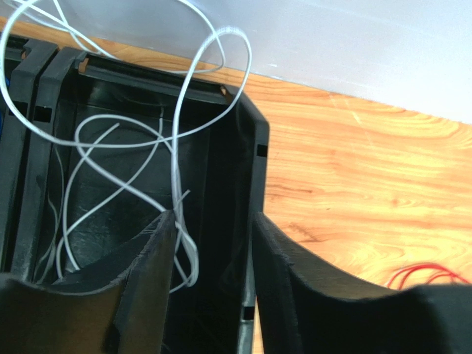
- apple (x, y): Not in the image
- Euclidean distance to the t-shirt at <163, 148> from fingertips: Not found
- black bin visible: Yes
